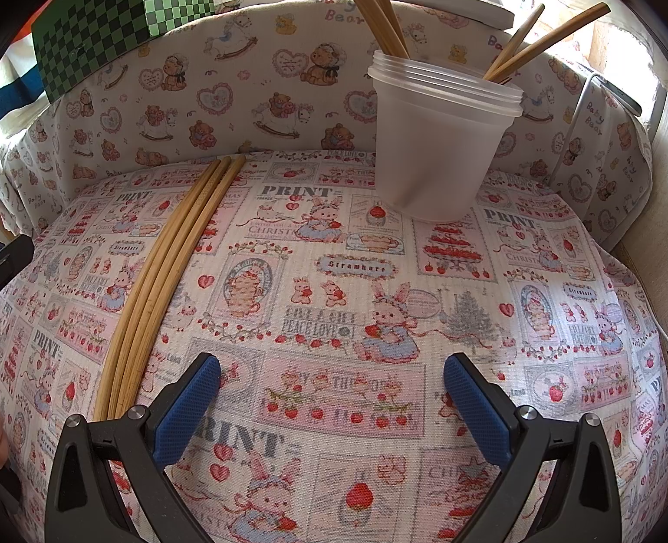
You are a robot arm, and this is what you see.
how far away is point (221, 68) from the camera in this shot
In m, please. Around 0.159 meters
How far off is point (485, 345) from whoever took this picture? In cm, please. Around 11.8 centimeters
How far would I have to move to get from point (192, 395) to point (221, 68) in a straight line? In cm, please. Around 23.2 centimeters
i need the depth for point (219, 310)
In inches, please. Around 5.2 inches
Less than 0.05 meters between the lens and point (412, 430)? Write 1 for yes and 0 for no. 0
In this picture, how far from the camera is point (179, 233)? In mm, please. Around 161 millimeters
